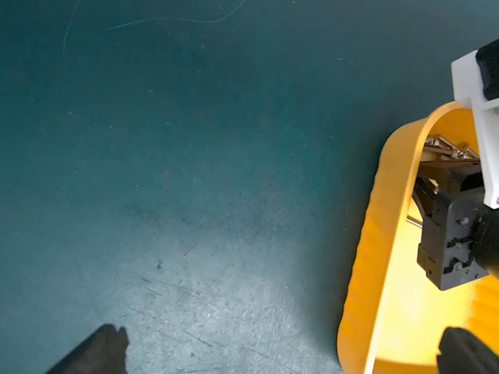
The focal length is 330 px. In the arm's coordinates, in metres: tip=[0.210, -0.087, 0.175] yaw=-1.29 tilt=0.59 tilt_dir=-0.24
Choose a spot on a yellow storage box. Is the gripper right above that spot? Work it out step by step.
Yellow storage box: pixel (400, 313)
Going straight down, the gripper lands at: (216, 241)
Gap right in the picture ≈ 0.165 m
Gap up in the picture ≈ -0.070 m
Picture right, in the arm's axes = (cos(yaw), sin(yaw)) = (cos(-1.29), sin(-1.29)) = (0.277, -0.961)
Picture up, in the arm's axes = (-sin(yaw), cos(yaw)) = (0.961, 0.277)
Move = gap right × picture right + gap up × picture up = 0.165 × (0.277, -0.961) + (-0.070) × (0.961, 0.277) = (-0.022, -0.178) m
Target = tip + move = (0.210, -0.087) + (-0.022, -0.178) = (0.188, -0.265) m
Length of the move = √((-0.022)² + (-0.178)²) = 0.179 m
Lined up (within 0.02 m)? 0.179 ≥ 0.02, so no
